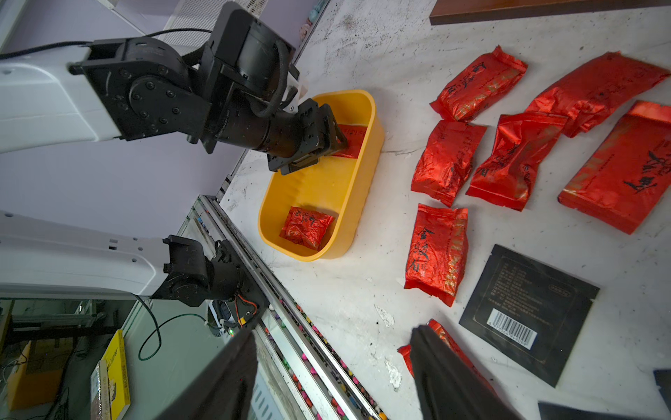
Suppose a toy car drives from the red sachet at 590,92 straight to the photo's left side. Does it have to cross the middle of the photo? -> yes
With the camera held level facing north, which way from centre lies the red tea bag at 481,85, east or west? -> east
